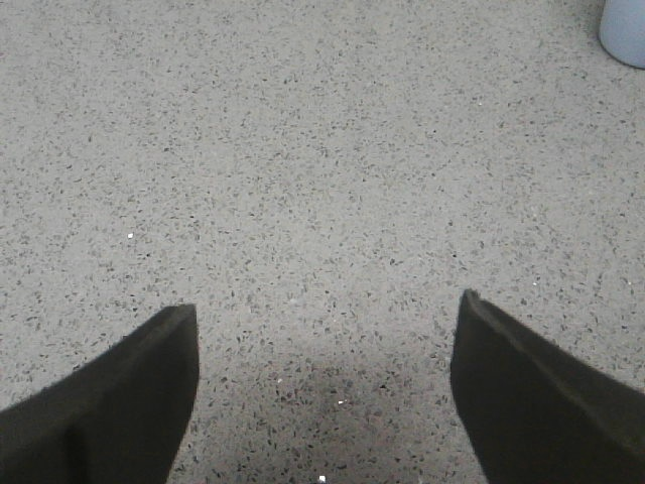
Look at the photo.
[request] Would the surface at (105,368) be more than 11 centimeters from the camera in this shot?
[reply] No.
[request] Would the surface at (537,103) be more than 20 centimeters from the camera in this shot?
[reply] Yes.
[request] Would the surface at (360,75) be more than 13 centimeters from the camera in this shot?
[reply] Yes.
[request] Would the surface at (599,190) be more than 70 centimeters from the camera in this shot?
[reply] No.
